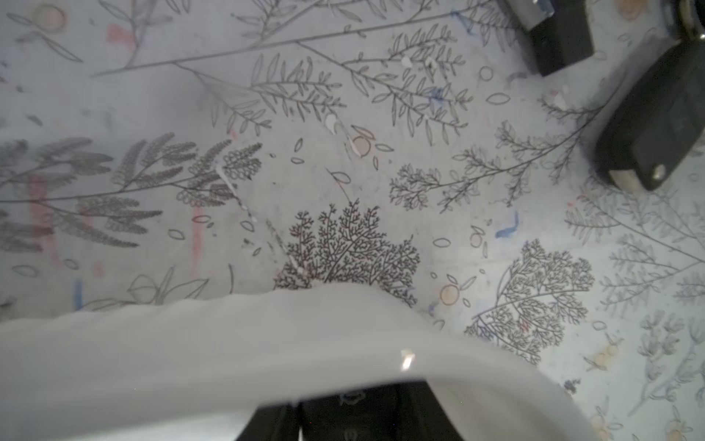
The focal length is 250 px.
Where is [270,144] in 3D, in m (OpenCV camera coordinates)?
(-0.029, -0.027, 0.093)

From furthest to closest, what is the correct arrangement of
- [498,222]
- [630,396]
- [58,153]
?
[630,396] → [498,222] → [58,153]

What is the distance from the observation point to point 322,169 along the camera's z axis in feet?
0.319

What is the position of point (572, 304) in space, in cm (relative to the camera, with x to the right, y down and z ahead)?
(11.2, 3.9, 12.3)

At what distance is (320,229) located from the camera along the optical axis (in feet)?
0.324

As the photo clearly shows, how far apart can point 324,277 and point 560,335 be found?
12.2cm

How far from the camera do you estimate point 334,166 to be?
0.098 m

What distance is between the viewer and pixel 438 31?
10.1 centimetres

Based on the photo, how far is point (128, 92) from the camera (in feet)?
0.276

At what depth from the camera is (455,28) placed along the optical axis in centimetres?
10.2

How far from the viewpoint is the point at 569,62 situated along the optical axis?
99 mm

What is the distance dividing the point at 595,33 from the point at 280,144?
0.494 ft

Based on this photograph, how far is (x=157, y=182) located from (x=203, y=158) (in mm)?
17

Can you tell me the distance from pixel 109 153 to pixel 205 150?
31mm

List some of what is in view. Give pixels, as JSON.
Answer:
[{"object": "car key", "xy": [355, 412]}]

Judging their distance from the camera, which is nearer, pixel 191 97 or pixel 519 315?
pixel 191 97

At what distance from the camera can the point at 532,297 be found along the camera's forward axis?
11.9 centimetres
